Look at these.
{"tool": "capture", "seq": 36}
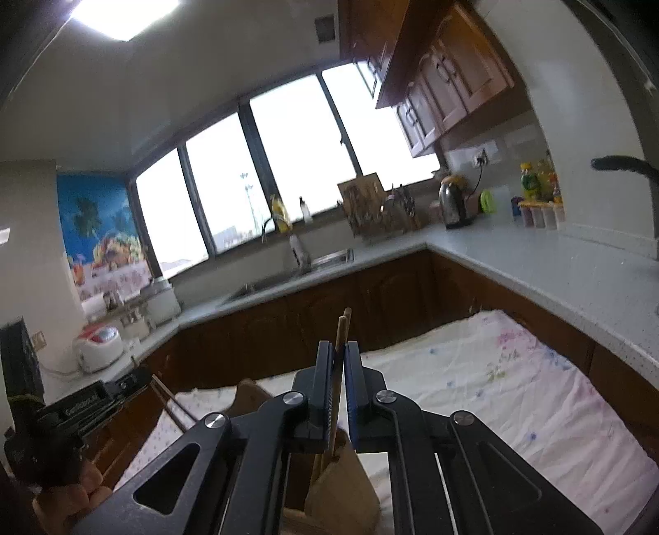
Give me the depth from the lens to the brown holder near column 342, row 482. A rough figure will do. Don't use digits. fourteen centimetres
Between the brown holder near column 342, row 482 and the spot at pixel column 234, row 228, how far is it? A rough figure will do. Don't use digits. one hundred ninety-five centimetres
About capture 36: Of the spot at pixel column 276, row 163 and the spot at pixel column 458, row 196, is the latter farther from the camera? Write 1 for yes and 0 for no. 0
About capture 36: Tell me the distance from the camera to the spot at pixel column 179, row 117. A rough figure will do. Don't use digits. one hundred thirty-eight centimetres
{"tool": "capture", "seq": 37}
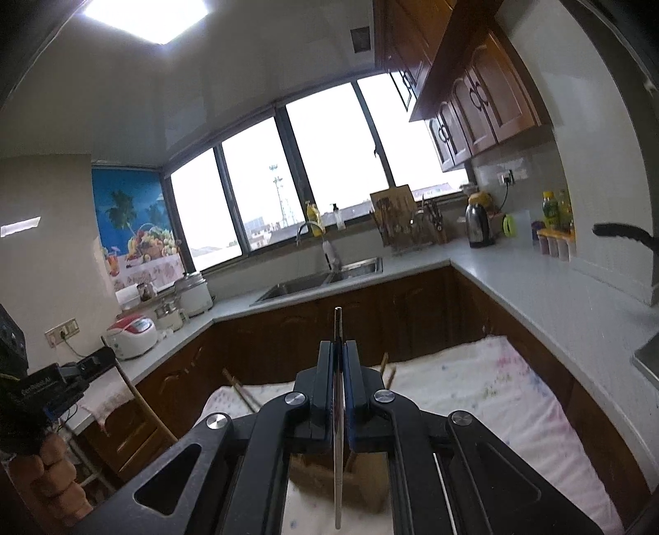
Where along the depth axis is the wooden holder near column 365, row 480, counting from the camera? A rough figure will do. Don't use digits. twenty-one centimetres
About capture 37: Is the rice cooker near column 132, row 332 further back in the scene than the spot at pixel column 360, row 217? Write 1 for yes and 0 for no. 0
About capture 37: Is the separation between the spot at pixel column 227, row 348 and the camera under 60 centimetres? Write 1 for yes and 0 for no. 0
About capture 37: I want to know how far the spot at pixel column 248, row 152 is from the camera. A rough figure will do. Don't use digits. one hundred eighty-five centimetres
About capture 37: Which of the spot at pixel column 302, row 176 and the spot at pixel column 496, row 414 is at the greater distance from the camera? the spot at pixel column 302, row 176
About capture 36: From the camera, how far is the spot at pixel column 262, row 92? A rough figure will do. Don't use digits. one hundred fifty-one centimetres
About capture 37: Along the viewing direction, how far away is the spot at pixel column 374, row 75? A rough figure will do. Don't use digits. one hundred fifty-one centimetres
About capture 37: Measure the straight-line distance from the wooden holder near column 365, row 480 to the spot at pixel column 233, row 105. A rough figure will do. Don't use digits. two hundred seventeen centimetres
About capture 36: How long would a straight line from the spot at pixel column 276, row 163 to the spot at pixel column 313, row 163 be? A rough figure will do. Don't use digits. twenty-eight centimetres
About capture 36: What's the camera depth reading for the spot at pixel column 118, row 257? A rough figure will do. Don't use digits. one hundred forty-eight centimetres
